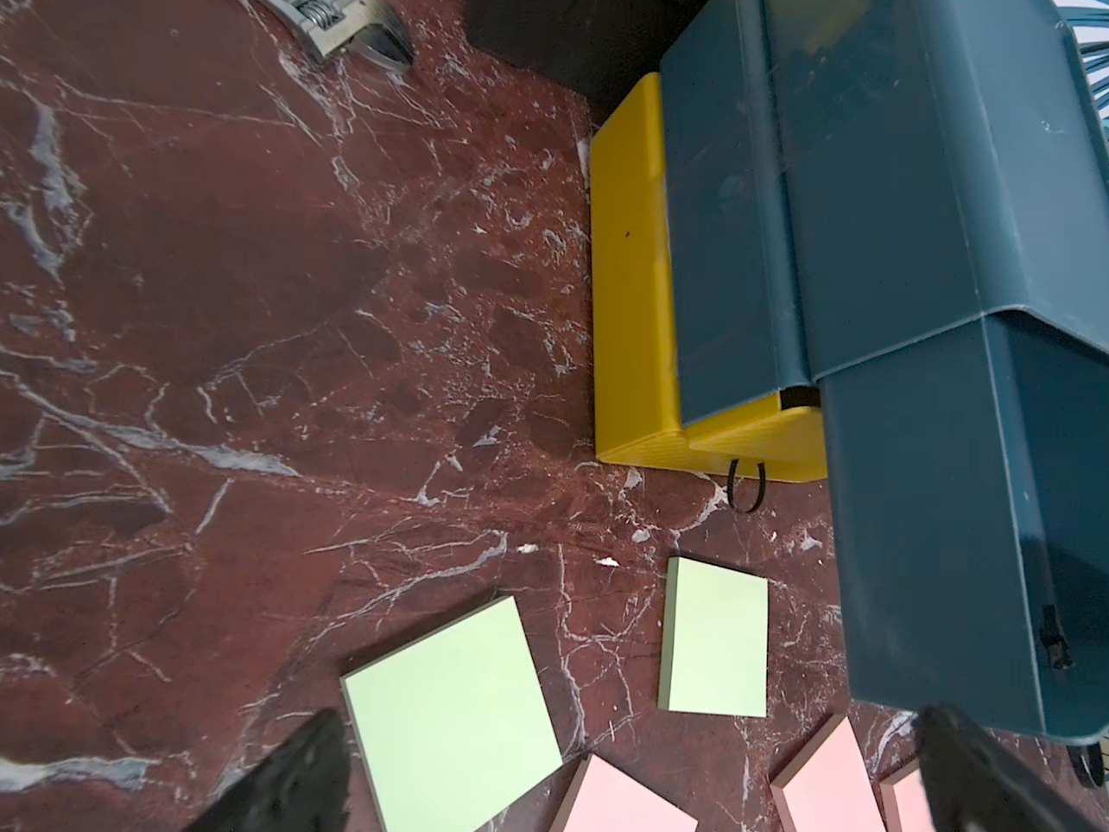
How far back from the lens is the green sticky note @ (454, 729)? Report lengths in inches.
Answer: approximately 9.9 in
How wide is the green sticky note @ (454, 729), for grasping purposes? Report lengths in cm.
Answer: approximately 7.9 cm
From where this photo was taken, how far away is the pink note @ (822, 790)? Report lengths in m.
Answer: approximately 0.369 m
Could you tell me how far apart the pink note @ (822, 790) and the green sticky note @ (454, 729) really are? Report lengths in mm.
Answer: approximately 251 mm
